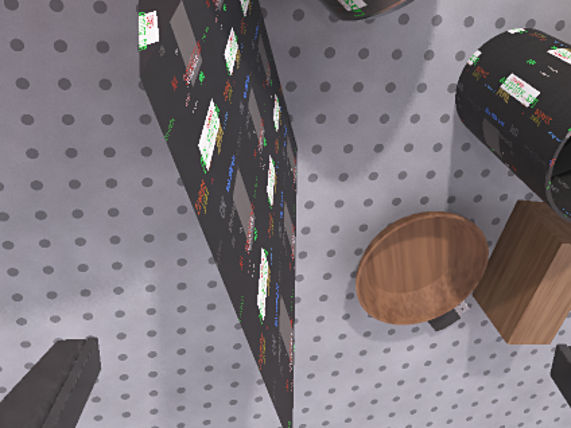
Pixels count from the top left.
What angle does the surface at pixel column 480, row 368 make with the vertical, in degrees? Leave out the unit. 90
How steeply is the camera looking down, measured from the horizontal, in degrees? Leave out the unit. 54
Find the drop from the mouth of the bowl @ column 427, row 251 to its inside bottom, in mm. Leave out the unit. 16
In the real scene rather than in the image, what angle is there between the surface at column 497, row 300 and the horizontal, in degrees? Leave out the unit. 90
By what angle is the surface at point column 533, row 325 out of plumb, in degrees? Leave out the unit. 90
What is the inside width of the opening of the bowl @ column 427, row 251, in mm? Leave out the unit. 81
